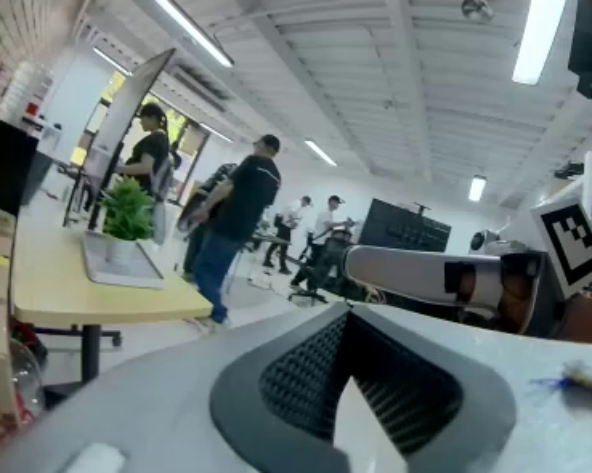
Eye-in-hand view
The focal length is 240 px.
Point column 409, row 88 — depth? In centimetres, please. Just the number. 197.3
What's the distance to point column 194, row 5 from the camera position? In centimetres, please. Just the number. 220.7
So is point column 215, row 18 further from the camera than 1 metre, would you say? yes
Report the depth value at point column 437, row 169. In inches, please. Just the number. 160.6
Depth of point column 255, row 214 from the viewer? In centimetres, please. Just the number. 188.5
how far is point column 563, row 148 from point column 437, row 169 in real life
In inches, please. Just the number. 99.5
